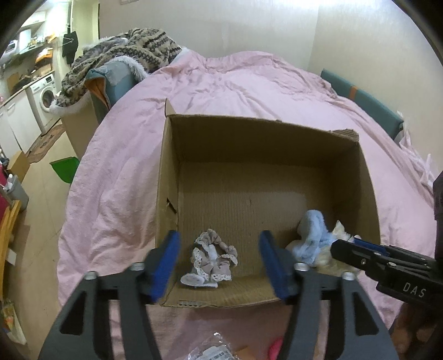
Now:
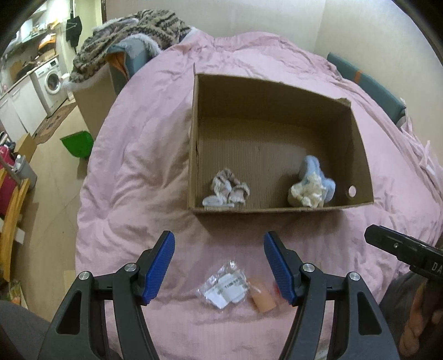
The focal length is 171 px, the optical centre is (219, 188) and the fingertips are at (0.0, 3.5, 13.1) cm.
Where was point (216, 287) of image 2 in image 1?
[200, 359]
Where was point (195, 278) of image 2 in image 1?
[178, 350]
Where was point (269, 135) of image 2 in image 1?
[262, 180]
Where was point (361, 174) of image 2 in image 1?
[370, 223]
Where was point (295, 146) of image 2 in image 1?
[292, 192]
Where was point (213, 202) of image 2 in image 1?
[193, 281]
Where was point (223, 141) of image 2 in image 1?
[207, 192]
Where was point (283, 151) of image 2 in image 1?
[279, 200]
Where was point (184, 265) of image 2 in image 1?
[166, 339]
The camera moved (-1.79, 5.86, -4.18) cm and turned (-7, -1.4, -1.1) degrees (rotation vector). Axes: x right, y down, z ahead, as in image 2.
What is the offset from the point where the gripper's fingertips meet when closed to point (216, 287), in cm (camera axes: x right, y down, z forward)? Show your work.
Match in image 1: (200, 359)
Lens distortion: too large to triangulate
Depth by eye ≈ 18.9 cm
Right of the camera ≈ -0.4 cm
Down from the camera ≈ 12.5 cm
Offset = (right, down, depth) - fingertips = (-0.4, 12.5, 18.9) - (0.0, 3.5, 13.1) = (-0.4, 9.0, 5.8) cm
If I closed now, would that point be between the fingertips? no
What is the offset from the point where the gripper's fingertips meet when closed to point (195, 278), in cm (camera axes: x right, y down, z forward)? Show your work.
Match in image 1: (178, 350)
Lens distortion: too large to triangulate
Depth by eye ≈ 19.4 cm
Right of the camera ≈ -3.0 cm
Down from the camera ≈ 11.4 cm
Offset = (right, down, depth) - fingertips = (-3.0, 11.4, 19.4) - (0.0, 3.5, 13.1) = (-3.0, 7.9, 6.3) cm
If I closed now, would that point be between the fingertips? no
